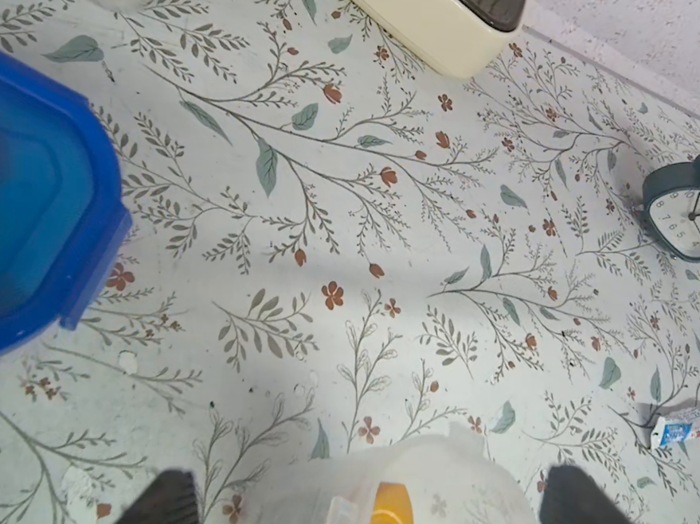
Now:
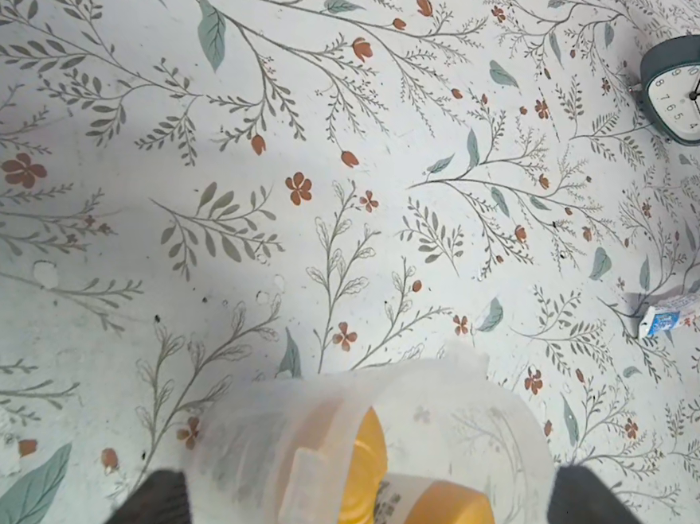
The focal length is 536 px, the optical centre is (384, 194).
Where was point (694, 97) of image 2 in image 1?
[692, 218]
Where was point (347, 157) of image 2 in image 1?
[374, 268]
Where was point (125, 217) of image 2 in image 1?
[191, 316]
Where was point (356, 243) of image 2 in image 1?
[380, 345]
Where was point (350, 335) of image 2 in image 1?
[373, 429]
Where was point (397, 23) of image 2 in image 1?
[419, 154]
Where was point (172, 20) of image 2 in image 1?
[236, 156]
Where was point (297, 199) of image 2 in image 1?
[331, 305]
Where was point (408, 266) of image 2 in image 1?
[426, 368]
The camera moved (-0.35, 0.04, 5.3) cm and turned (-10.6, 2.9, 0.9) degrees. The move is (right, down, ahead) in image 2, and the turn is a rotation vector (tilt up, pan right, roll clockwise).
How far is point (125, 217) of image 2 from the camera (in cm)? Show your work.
Match in image 1: (191, 316)
Lens distortion: small, but non-square pixels can throw off triangulation
Depth ≈ 23.6 cm
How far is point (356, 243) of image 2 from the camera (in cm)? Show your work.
Match in image 1: (380, 345)
Lens distortion: small, but non-square pixels can throw off triangulation
Depth ≈ 29.5 cm
